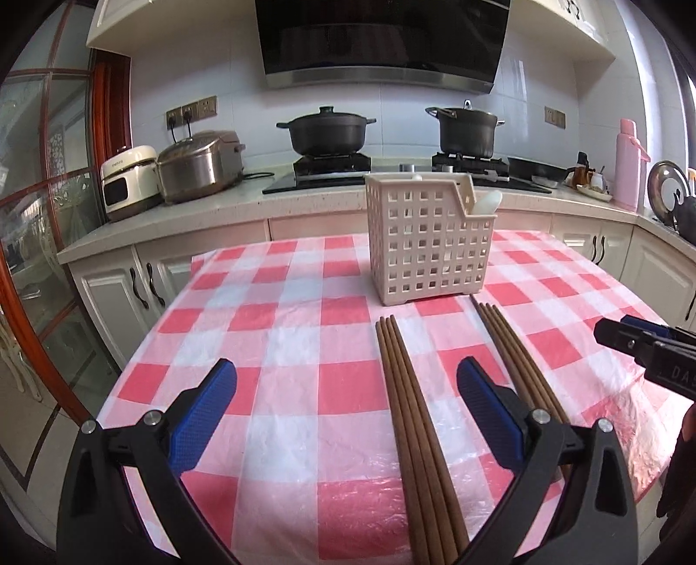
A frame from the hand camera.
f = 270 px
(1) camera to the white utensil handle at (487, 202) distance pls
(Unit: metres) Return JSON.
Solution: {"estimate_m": 0.284}
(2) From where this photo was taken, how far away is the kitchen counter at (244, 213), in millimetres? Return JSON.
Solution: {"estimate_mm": 503}
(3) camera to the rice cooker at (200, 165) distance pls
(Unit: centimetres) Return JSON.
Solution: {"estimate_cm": 63.8}
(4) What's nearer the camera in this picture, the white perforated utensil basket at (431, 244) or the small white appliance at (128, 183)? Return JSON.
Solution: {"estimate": "white perforated utensil basket"}
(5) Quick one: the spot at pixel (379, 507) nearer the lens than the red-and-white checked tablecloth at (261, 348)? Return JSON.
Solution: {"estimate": true}
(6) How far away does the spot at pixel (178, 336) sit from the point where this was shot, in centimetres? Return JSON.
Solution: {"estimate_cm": 28.5}
